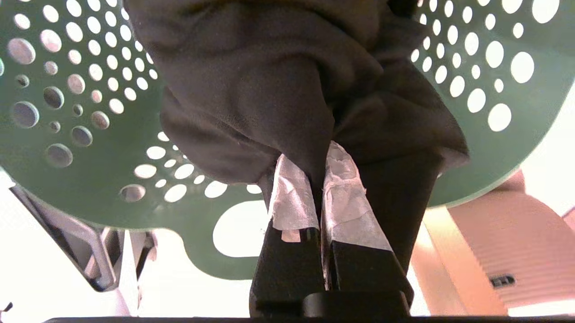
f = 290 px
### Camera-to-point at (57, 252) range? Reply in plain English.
The distance between the camera and the point at (57, 252) comes out to 408 millimetres.

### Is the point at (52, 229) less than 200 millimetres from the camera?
no

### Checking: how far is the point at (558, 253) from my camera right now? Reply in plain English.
The point at (558, 253) lies at roughly 426 millimetres from the camera.

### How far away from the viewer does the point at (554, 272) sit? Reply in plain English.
The point at (554, 272) sits 406 millimetres from the camera.

